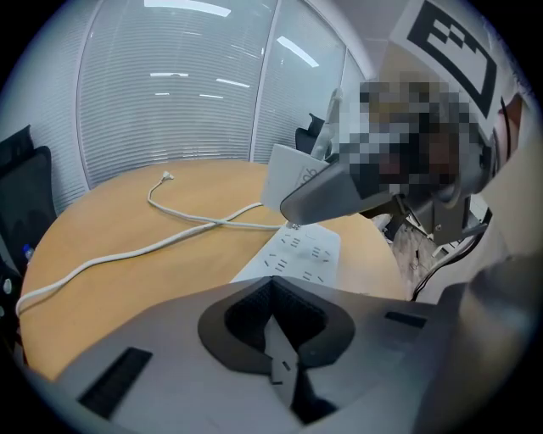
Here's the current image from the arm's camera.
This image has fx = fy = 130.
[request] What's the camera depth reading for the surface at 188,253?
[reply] Approximately 14.5 centimeters.
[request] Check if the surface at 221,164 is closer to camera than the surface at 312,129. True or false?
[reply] True.
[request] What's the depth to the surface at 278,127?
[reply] Around 90.0 centimeters.
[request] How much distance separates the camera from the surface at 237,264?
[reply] 14.7 centimeters or so.
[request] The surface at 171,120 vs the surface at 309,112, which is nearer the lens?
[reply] Looks like the surface at 171,120.
